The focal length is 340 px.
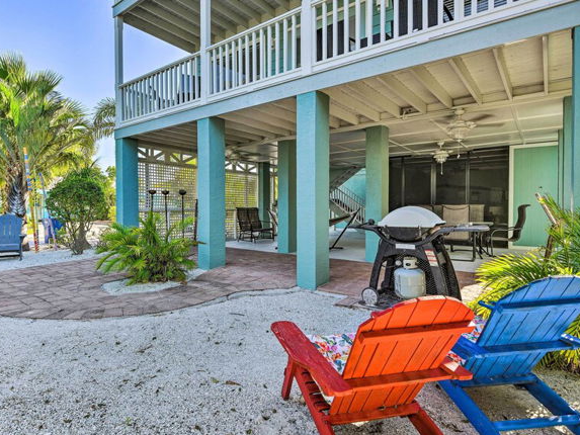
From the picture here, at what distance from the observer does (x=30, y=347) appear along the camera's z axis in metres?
2.55

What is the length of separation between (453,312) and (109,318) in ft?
10.3

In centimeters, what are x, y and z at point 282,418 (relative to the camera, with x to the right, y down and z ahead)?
(-5, 108, 183)

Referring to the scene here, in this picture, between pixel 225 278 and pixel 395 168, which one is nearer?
pixel 225 278

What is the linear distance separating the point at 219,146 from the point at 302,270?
264 cm

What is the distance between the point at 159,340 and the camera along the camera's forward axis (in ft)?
9.11

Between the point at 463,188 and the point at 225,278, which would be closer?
the point at 225,278

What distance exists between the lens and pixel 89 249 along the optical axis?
7776 mm

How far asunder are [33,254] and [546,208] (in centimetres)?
901

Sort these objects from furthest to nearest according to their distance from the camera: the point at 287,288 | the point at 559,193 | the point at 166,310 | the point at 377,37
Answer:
the point at 559,193 > the point at 377,37 > the point at 287,288 > the point at 166,310

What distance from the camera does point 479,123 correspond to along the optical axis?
6.75 m

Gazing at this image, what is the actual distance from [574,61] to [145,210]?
314 inches

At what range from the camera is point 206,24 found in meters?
5.42

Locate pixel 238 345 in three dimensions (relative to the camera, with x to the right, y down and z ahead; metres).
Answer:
(-0.44, 1.05, 2.75)

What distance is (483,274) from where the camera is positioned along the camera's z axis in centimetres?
269

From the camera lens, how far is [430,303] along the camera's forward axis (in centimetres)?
134

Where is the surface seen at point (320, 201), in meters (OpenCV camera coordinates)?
(0.38, -0.21, 4.55)

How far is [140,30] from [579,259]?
798 cm

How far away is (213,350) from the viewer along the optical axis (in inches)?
104

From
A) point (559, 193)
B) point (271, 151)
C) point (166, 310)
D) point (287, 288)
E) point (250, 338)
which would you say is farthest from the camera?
point (271, 151)

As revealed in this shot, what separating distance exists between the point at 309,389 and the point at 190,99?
5.46 metres

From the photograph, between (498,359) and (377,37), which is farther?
(377,37)

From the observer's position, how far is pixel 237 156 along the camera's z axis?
32.5 ft
